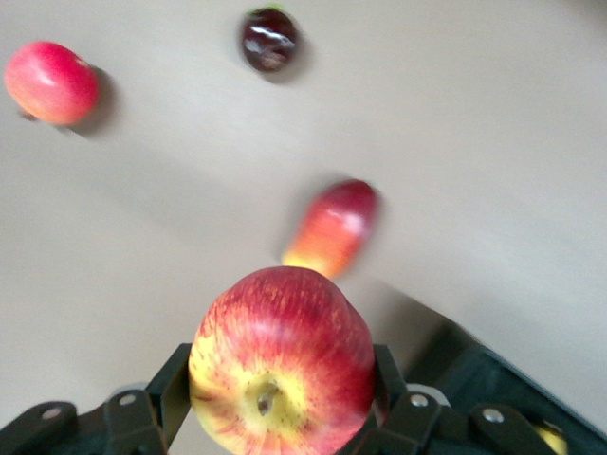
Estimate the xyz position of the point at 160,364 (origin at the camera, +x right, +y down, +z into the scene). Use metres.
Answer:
(-0.179, 0.163, 0.449)

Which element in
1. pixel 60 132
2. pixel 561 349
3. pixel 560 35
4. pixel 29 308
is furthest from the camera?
pixel 29 308

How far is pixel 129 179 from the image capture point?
0.427 meters

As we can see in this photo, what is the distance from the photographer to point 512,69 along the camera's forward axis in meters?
0.374

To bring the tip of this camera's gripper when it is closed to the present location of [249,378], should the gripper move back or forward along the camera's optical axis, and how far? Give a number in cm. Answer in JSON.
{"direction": "back", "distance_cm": 4.3}

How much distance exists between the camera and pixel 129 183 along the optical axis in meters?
0.427

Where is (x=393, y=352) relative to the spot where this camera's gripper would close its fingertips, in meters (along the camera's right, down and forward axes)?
(0.109, 0.075, 0.253)

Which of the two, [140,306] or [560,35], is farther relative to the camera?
[140,306]

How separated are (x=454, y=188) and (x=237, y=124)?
0.809 ft

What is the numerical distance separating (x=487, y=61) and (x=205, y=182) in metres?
0.327

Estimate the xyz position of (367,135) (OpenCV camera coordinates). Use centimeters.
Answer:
(6.6, -10.4, 39.5)

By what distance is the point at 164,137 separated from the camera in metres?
0.418

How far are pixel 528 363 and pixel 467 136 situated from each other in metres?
0.258

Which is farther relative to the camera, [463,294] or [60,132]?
[60,132]

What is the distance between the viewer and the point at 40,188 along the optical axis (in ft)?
1.443

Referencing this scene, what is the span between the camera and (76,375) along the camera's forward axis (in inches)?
18.20

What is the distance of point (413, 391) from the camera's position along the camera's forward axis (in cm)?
11.7

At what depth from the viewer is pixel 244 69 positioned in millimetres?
401

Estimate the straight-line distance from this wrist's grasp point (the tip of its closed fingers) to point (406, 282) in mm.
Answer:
272

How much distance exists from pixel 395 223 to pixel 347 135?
109mm

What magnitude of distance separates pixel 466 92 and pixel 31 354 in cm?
60.6

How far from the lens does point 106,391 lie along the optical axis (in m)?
0.460

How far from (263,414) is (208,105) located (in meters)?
0.363

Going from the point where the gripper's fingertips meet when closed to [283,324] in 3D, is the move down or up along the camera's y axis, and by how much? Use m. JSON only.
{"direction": "up", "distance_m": 0.031}

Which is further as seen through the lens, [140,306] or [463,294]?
[140,306]

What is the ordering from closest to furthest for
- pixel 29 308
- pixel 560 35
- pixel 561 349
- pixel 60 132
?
pixel 560 35, pixel 561 349, pixel 60 132, pixel 29 308

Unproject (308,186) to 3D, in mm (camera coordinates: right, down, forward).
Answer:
(2, -50, 407)
